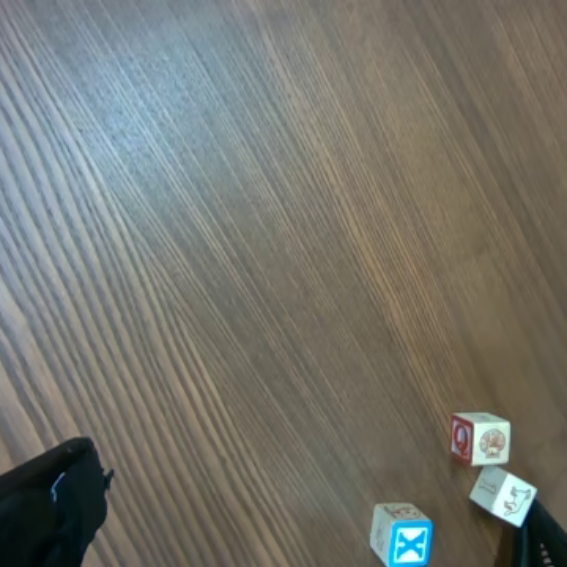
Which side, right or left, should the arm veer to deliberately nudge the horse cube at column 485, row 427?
right
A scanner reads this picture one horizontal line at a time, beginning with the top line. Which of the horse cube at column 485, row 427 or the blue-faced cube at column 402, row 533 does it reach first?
the horse cube
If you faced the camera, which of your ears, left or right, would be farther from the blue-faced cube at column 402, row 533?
right
